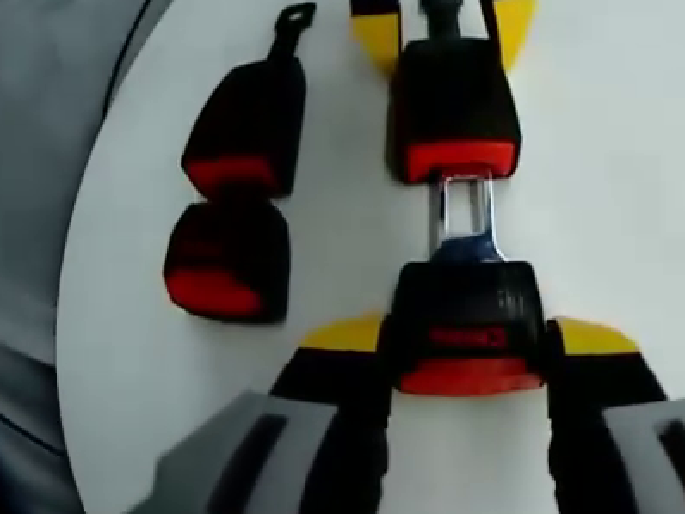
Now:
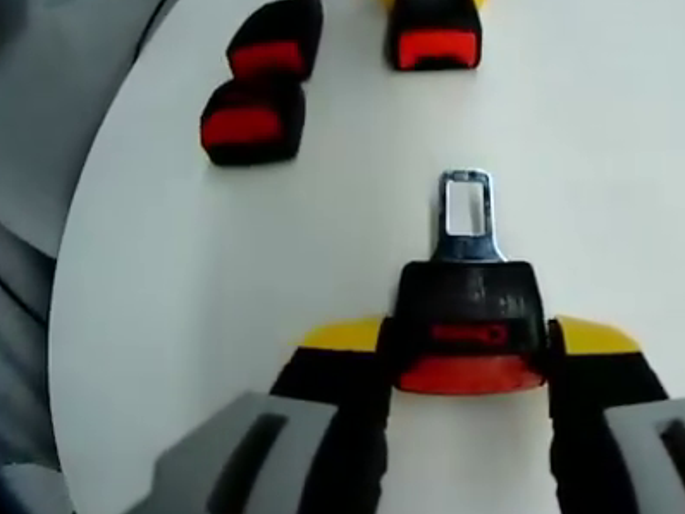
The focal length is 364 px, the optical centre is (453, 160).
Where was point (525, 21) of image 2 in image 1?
[566, 88]
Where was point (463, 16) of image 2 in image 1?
[495, 114]
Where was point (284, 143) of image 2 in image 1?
[270, 312]
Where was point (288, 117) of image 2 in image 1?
[268, 286]
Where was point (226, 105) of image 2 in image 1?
[189, 264]
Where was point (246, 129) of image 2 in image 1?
[220, 299]
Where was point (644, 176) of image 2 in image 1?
out of view
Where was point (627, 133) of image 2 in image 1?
[684, 259]
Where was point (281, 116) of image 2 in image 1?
[259, 287]
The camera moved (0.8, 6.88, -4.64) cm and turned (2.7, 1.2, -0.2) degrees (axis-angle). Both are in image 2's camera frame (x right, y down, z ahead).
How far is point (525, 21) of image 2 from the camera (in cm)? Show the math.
Match in image 1: (566, 88)
Lens distortion: too large to triangulate
Estimated depth ≈ 24.4 cm
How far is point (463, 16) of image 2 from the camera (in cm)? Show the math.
Match in image 1: (495, 114)
Lens distortion: too large to triangulate
Estimated depth ≈ 19.2 cm
